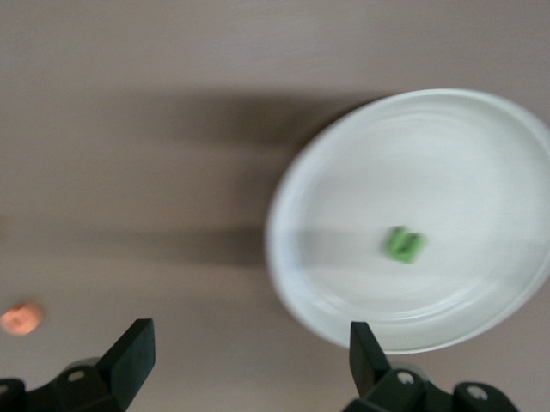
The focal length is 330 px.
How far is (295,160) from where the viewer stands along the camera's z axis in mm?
228

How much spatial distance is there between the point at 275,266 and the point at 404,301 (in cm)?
11.2

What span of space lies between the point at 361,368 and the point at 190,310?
0.598ft

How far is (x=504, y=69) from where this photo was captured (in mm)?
205

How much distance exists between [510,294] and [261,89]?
231 mm

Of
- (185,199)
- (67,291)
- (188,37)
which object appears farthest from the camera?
(67,291)

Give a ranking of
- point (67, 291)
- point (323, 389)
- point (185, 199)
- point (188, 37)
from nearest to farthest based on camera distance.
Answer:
point (188, 37) → point (185, 199) → point (67, 291) → point (323, 389)

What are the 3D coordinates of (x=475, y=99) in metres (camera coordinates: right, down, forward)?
(0.115, -0.063, 0.191)

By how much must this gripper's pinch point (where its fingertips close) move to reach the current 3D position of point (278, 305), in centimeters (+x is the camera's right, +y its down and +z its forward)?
(1.1, 2.0, 10.8)

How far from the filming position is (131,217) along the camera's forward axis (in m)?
0.246

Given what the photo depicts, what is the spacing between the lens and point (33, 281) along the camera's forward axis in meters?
0.267

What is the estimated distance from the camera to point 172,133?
22.2 cm

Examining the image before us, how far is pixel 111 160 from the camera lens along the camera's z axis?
0.754 ft

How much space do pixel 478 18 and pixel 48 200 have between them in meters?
0.309

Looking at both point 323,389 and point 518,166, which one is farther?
point 323,389

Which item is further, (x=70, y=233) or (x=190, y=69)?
(x=70, y=233)

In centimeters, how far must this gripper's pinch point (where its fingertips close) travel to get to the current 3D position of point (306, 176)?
9.8

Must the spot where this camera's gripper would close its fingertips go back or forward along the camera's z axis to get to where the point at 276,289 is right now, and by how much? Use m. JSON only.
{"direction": "forward", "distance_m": 0.103}

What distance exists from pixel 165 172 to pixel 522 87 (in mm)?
241

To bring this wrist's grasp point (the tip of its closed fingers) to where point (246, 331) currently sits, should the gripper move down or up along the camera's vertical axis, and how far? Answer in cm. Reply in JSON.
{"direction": "down", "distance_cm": 4.6}

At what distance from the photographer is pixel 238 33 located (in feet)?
0.655

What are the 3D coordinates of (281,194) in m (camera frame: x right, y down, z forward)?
(0.003, -0.008, 0.209)

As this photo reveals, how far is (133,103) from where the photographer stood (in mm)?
215

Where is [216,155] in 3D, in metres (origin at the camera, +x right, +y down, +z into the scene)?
(-0.041, -0.035, 0.227)

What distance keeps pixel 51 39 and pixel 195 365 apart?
271 mm

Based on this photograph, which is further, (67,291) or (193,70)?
(67,291)

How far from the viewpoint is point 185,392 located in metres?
0.308
